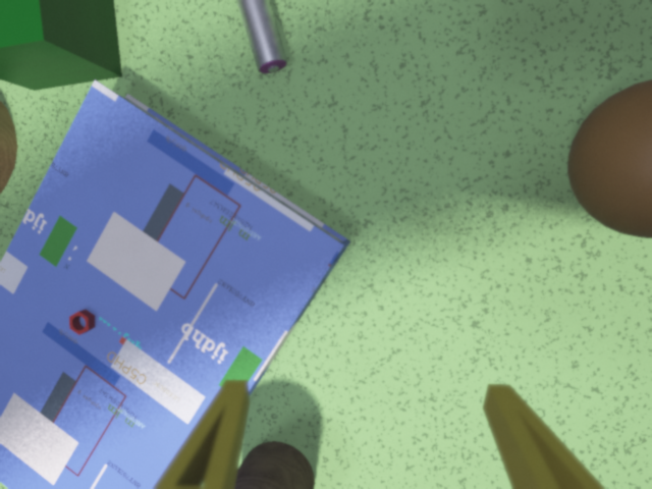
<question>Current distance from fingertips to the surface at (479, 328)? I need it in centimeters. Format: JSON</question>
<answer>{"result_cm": 13.1}</answer>
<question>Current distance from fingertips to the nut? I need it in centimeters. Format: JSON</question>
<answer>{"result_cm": 17.3}</answer>
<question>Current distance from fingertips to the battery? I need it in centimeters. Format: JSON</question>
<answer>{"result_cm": 16.8}</answer>
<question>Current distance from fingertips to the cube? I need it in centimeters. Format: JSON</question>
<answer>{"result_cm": 18.9}</answer>
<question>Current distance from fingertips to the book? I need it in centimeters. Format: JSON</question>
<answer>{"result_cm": 14.4}</answer>
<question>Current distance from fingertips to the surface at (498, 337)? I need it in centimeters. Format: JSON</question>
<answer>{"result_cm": 13.5}</answer>
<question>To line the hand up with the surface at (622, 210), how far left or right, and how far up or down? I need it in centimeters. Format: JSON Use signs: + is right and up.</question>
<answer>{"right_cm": 9.3, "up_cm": 1.0}</answer>
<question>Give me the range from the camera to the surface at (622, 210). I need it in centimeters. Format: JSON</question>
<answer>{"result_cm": 15.7}</answer>
